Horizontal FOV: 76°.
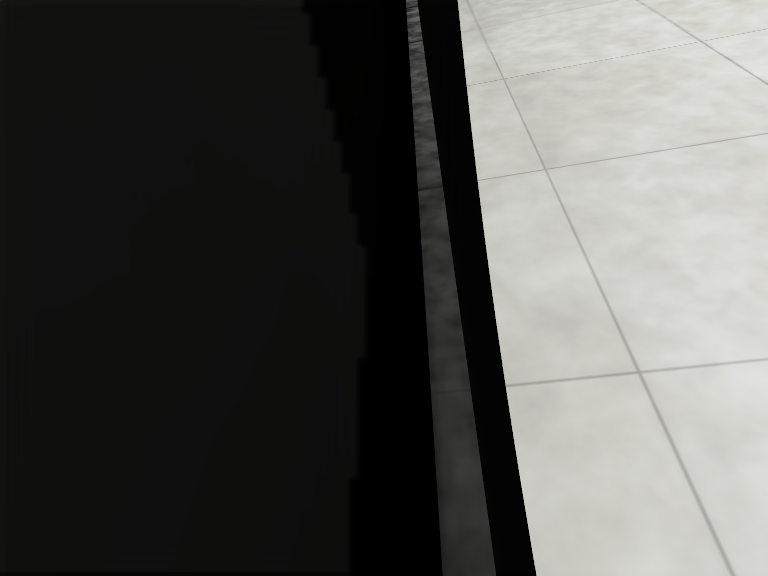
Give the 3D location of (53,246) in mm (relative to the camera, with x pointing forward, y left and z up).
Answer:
(62, 41, 5)

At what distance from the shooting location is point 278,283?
139 millimetres

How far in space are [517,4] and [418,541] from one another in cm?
199.3

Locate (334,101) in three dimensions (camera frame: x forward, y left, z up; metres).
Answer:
(0.255, 0.026, 0.096)

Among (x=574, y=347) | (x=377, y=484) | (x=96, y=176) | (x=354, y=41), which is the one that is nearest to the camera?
(x=96, y=176)

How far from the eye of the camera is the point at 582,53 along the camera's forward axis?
136.4 centimetres

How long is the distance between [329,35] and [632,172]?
801 mm

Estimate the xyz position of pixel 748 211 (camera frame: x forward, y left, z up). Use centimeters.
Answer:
(76.4, -56.4, 11.8)

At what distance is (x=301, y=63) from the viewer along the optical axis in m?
0.198

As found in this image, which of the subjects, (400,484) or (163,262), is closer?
(163,262)

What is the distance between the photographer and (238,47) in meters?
0.133

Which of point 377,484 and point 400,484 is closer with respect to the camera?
point 377,484

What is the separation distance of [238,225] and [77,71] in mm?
51

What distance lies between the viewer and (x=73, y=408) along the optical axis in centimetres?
6.1

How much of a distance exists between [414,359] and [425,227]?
45.8cm

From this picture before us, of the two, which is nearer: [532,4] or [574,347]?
[574,347]

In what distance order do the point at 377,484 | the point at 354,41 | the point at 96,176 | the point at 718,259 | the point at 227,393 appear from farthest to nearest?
1. the point at 718,259
2. the point at 354,41
3. the point at 377,484
4. the point at 227,393
5. the point at 96,176

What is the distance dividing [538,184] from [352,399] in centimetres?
82.2

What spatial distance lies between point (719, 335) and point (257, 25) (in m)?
0.659

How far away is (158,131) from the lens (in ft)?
0.291

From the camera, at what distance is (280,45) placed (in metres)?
0.172

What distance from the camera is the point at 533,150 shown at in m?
1.028

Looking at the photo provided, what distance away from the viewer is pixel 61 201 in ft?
0.210
